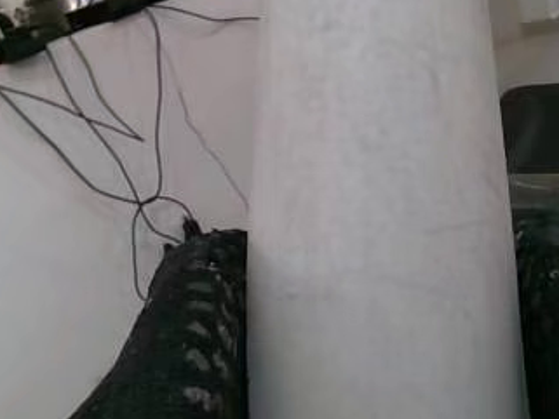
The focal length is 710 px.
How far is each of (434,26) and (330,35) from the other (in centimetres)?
1.2

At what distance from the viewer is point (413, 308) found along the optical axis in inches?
2.86

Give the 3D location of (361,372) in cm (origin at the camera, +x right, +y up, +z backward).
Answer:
(0.8, -1.7, -7.2)

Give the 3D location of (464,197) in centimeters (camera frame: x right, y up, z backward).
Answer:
(2.1, 0.1, -7.8)

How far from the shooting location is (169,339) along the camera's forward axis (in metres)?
0.07

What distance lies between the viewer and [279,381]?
0.08 metres

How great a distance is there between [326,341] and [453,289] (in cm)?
1.5

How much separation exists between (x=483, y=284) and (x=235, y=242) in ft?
0.10

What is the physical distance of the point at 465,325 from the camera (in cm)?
7.3

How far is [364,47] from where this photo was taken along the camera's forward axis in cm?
8.1

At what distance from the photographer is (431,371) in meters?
0.07

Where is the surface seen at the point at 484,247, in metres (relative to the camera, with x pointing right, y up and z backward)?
(0.023, -0.004, -0.077)

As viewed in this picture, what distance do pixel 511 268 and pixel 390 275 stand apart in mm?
16

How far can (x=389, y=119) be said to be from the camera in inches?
3.10

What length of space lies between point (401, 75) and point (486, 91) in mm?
12

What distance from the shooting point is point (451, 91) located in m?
0.08

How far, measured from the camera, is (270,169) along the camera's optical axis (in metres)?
0.08
